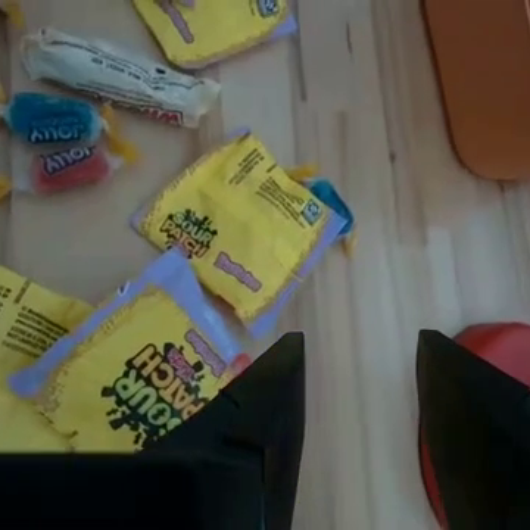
Q1. narrower than 3 cm, the yellow packet located at (252, 227)? Reply YES or NO.
A1. NO

